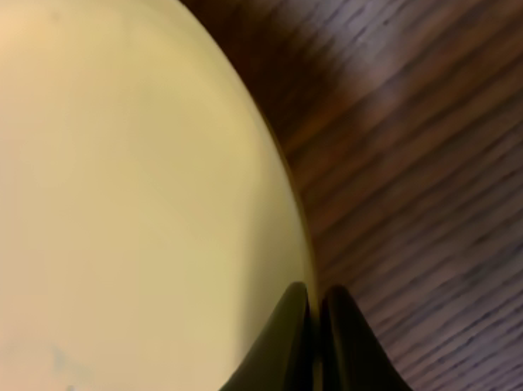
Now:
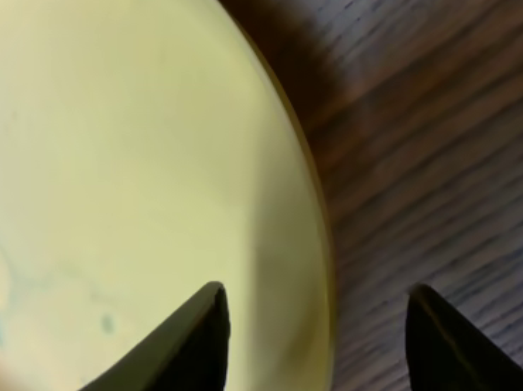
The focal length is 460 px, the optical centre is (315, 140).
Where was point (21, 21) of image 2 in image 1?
[14, 77]
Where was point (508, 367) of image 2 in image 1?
on the gripper
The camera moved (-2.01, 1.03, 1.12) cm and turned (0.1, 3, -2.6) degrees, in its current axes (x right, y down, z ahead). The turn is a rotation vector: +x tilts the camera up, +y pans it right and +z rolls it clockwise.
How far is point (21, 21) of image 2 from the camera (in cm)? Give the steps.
Match in image 1: (14, 77)
Lens distortion: small
Corrected for the turn = (14, 77) rotated by (-0.1, -3, 2.6) degrees = (-18, 61)
Shift in y = 61 - 21 = 40 px
Pixels from centre = 61 - 140 = -79 px
Depth = (focal length * move down - pixels from centre * move ahead) / shift = (460 * 1.03 - (-79) * 1.12) / 40 = (473.8 - (-88.48)) / 40 = 562.28 / 40 = 14.1 cm
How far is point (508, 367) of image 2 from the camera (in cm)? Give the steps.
Match in image 1: it moves with the camera, so can't triangulate
Depth by eye: about 6.1 cm
